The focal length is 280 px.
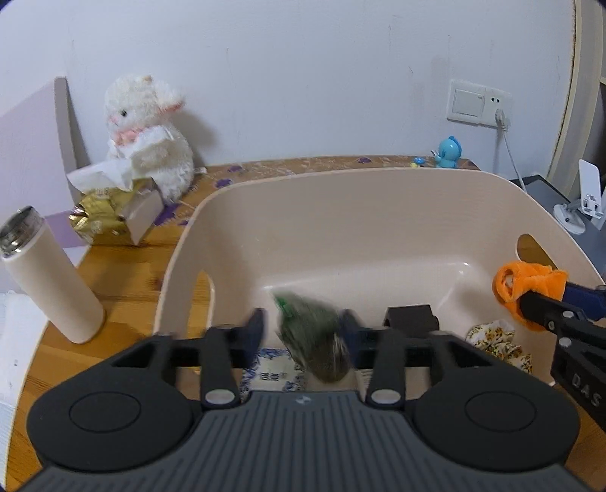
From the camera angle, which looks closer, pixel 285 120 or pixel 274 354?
pixel 274 354

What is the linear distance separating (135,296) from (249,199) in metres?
0.197

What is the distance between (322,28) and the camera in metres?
0.377

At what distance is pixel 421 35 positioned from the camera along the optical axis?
0.377 m

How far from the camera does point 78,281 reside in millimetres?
229

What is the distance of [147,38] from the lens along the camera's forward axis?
1.143ft

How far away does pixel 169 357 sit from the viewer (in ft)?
0.254

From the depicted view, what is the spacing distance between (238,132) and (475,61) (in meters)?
0.510

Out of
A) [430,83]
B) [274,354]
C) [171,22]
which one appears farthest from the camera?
[430,83]

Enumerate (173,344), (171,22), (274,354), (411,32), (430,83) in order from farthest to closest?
(430,83), (411,32), (171,22), (274,354), (173,344)

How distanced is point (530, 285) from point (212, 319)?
0.735ft

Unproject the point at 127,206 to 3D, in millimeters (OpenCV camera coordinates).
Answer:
(-253, -59, 344)

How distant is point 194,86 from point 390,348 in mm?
531

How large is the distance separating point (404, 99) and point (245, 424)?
0.567 meters

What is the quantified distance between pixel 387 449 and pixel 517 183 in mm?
725

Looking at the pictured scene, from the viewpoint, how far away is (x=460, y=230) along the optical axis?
277 millimetres

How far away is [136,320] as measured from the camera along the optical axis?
26.8 centimetres

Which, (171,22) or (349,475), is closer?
(349,475)

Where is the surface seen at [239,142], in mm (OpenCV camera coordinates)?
(-128, -206, 517)

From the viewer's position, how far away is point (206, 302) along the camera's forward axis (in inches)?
11.32

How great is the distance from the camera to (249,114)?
481 mm

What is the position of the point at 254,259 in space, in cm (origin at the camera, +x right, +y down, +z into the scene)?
(-4.9, 1.2, 27.3)
